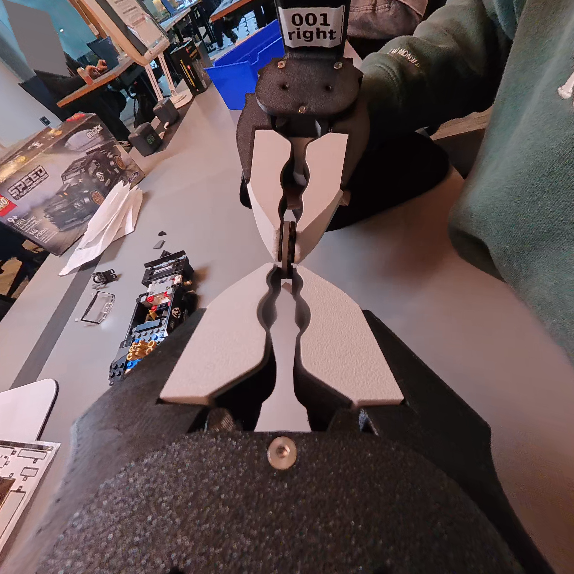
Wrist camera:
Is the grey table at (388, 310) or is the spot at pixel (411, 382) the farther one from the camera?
The grey table at (388, 310)

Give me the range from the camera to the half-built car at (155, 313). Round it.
0.28 meters

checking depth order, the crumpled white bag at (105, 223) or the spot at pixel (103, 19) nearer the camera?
The crumpled white bag at (105, 223)

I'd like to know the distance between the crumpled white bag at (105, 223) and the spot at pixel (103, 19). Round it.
0.76 meters

